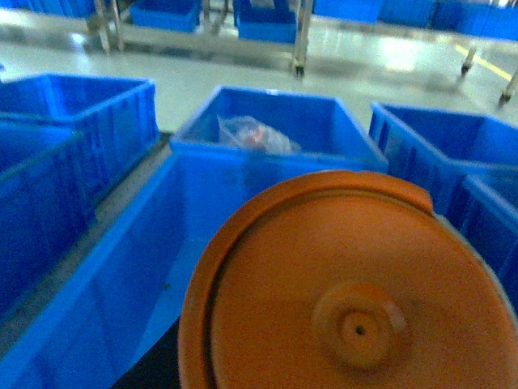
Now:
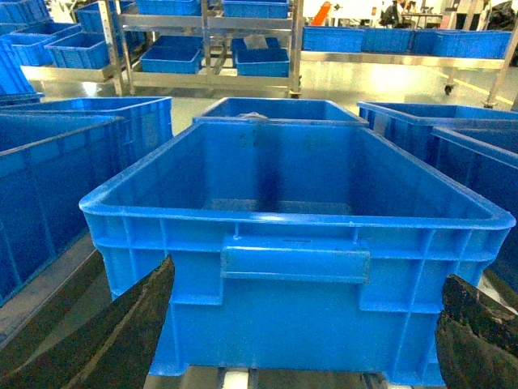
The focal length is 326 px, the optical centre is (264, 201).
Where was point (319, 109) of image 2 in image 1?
[325, 107]
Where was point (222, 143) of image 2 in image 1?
[205, 178]
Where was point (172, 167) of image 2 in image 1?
[127, 257]
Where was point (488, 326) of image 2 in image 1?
on the gripper
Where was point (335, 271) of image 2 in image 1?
out of view
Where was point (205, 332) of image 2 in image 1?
out of view
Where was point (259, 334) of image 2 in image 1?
out of view
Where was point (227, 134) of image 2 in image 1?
[212, 168]
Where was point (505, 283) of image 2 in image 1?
out of view
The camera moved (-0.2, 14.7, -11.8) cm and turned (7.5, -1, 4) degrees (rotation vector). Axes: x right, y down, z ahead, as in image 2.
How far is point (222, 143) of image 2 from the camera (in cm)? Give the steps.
Same point in image 1: (205, 178)
Lens distortion: small
With the camera's turn undone = (205, 178) rotated by (-7.5, 1, -4) degrees = (211, 225)
Parallax in y = 225 − 143 = 82 px
Pixels from centre = 225 − 201 = 24 px
Depth = (focal length × move down − pixels from centre × move ahead) / parallax = (326 × 14.7 − 24 × (-11.8)) / 82 = (4792.2 − (-283.2)) / 82 = 5075.4 / 82 = 61.9 cm
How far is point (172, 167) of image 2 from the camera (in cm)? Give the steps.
Same point in image 1: (127, 257)
Lens distortion: small
With the camera's turn undone = (127, 257) rotated by (-7.5, 1, -4) degrees = (135, 311)
Parallax in y = 311 − 167 = 144 px
Pixels from centre = 311 − 201 = 110 px
Depth = (focal length × move down − pixels from centre × move ahead) / parallax = (326 × 14.7 − 110 × (-11.8)) / 144 = (4792.2 − (-1298)) / 144 = 6090.2 / 144 = 42.3 cm
